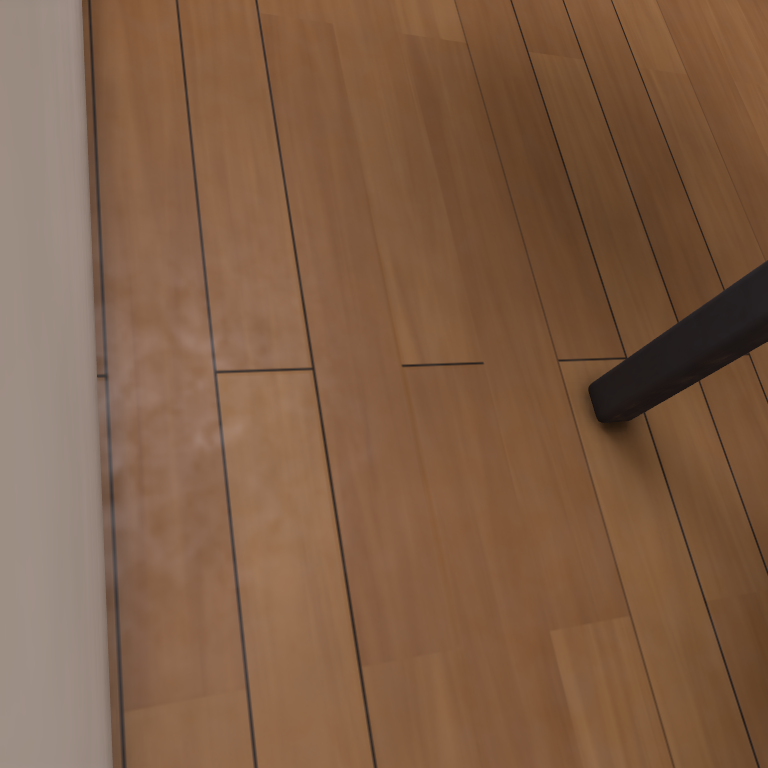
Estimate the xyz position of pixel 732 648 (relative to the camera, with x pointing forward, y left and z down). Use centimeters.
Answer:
(94.2, -44.9, 34.1)

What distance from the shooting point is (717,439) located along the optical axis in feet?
3.526

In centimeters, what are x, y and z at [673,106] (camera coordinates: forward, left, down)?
(136.6, -54.1, -51.9)

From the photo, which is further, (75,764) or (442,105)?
(442,105)

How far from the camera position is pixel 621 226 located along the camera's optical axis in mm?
1190

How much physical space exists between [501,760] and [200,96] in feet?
3.033

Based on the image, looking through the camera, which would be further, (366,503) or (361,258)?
(361,258)

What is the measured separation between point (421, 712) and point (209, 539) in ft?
0.966

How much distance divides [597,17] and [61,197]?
1529 mm

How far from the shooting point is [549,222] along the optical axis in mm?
1141

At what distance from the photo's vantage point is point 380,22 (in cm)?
119.9

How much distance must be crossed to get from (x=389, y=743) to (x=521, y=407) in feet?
1.467

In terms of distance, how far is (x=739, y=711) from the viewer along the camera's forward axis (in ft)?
2.983

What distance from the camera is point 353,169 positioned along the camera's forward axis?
1057mm

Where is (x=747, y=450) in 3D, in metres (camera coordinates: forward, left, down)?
(1.085, -0.540, 0.099)

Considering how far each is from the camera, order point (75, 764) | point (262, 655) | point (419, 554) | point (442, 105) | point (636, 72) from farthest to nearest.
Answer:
point (636, 72) → point (442, 105) → point (419, 554) → point (262, 655) → point (75, 764)

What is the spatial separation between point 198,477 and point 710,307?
60.0 centimetres

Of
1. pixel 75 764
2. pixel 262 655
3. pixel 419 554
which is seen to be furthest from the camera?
pixel 419 554

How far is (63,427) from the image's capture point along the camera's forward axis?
86 millimetres

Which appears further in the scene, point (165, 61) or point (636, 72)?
point (636, 72)

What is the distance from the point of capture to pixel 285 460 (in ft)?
2.788

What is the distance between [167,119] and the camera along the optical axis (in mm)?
987

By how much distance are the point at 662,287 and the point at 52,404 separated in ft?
3.951
